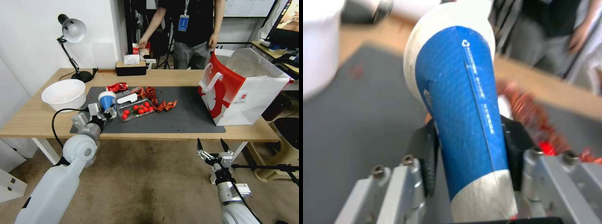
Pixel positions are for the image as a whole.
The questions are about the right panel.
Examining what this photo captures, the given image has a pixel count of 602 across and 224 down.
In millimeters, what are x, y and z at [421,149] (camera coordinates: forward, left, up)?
(93, 18, -16)

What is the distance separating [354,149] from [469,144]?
0.554 feet

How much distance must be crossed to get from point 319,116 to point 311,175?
0.074 meters

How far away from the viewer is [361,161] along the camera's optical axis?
0.602 feet

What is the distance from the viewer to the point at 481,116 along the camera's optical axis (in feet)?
0.294

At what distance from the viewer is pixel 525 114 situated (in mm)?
314

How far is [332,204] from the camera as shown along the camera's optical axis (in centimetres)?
14.7

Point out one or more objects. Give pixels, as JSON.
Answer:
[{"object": "blue cup", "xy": [459, 103]}]

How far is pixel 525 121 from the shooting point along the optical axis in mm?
307

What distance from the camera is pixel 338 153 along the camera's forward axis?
0.181 m

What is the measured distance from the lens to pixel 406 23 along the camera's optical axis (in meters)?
0.550

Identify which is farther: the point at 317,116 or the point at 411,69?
the point at 317,116

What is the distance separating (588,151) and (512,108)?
0.665ft

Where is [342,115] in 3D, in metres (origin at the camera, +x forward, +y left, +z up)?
(0.218, 0.159, -0.002)

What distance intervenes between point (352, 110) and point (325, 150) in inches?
2.44

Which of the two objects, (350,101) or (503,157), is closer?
(503,157)

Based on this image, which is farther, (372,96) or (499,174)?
(372,96)

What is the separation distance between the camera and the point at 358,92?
0.846ft
